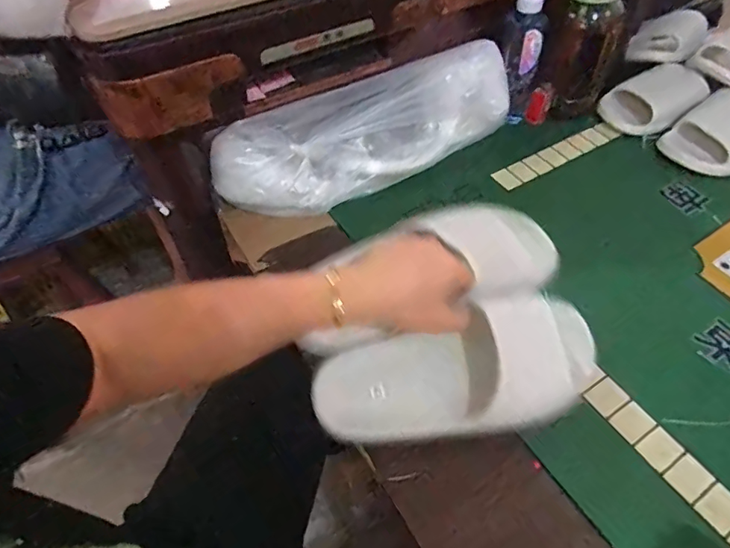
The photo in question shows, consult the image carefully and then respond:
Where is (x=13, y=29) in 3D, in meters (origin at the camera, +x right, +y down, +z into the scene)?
(-0.327, -0.227, 0.451)

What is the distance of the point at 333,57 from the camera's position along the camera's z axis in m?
0.589

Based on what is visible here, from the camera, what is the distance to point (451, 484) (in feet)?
1.422

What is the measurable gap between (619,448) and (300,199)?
0.448 meters

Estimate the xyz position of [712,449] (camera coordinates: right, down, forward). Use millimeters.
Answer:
(320, 162, 447)

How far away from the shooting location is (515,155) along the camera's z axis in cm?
73.6

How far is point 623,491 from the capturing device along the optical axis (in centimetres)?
42.2

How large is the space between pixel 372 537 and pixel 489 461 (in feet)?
1.695

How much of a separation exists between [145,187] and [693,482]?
0.773 m

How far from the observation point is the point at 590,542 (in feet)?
1.315

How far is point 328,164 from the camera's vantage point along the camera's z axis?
638mm

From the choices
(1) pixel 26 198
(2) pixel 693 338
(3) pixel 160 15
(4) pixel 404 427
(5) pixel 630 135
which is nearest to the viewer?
(4) pixel 404 427

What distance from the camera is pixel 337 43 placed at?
58.1 centimetres

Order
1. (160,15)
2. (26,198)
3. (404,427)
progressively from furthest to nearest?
(26,198) → (160,15) → (404,427)

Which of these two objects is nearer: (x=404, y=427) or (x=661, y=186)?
(x=404, y=427)

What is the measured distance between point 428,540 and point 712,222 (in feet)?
1.845

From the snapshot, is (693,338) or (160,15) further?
(693,338)

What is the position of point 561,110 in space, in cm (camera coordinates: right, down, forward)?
(31.6, -26.2, 78.0)

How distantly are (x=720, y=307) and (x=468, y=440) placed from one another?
35.0 centimetres

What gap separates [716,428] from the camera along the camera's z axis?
1.488 ft

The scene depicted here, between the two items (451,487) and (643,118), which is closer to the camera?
(451,487)

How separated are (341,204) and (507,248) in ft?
0.862

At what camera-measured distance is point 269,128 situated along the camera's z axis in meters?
0.595
